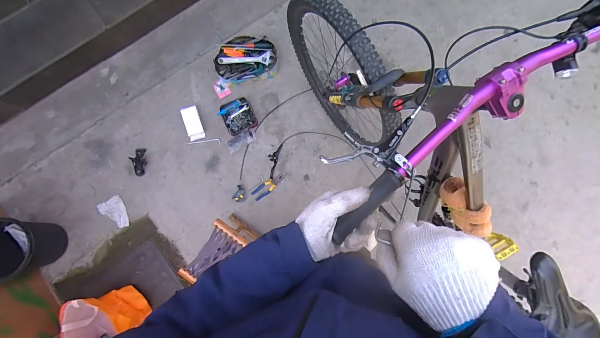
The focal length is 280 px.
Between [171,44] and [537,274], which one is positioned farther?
[171,44]

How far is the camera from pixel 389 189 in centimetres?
39.3

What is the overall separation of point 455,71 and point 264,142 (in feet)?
3.551

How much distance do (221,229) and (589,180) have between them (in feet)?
6.152

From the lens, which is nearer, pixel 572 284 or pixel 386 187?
pixel 386 187

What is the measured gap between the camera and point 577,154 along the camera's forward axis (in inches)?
56.46

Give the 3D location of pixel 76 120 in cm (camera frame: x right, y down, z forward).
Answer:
(-108.8, -23.6, 134.0)

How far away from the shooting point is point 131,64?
1364mm

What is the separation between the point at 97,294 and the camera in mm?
1273

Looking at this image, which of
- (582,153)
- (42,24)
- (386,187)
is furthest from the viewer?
(582,153)

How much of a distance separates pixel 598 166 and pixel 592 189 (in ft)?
0.436

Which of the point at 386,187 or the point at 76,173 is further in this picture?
the point at 76,173

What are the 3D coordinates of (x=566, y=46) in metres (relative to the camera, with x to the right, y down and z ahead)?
(0.417, -0.191, 0.431)

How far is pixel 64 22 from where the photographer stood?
50.90 inches

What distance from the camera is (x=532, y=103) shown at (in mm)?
1447

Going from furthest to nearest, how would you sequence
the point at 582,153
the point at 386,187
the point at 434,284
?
the point at 582,153 → the point at 386,187 → the point at 434,284

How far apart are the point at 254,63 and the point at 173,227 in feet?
2.946

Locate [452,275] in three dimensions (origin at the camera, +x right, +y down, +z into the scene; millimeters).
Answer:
(150, 105, 272)

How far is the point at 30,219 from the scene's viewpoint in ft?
4.251

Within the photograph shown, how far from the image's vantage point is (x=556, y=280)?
591 millimetres

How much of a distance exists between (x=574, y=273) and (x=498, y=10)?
142.1 centimetres

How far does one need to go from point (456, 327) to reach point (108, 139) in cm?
154.4

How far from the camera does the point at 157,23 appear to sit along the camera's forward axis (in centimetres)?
141.1
